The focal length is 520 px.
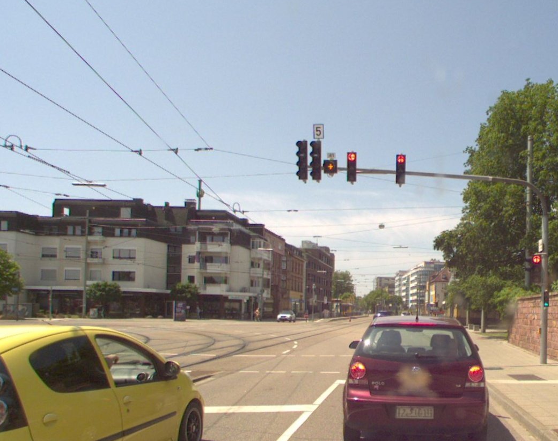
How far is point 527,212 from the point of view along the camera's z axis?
23.2 meters

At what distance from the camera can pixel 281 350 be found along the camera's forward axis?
19820 mm

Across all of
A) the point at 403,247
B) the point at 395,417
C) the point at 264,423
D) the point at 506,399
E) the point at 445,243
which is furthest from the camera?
the point at 403,247

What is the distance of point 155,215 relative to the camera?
260ft

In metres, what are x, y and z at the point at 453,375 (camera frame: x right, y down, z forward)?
(1.79, 1.57, 5.02)

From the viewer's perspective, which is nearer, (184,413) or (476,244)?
(184,413)

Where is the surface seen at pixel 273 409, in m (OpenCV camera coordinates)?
(-0.07, 2.82, 7.83)

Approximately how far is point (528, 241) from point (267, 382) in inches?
634

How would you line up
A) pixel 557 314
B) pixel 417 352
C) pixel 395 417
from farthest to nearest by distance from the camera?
1. pixel 557 314
2. pixel 417 352
3. pixel 395 417

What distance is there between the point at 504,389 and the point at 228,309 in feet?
222

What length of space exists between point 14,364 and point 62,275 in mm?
73880

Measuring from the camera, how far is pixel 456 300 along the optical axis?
4937 centimetres

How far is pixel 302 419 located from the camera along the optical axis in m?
6.86

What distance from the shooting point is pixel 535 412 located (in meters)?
6.37

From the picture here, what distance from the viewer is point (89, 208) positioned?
254 feet

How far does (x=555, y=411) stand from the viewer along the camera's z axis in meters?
6.32

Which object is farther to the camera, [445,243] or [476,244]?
[445,243]

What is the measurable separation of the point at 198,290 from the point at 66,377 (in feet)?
231

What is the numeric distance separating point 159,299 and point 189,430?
236 feet

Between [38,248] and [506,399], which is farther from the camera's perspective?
[38,248]

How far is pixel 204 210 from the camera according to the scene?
8042 cm

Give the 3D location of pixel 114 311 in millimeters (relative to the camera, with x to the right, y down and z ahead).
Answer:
(-20001, 11801, 71861)

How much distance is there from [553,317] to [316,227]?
30.1 metres
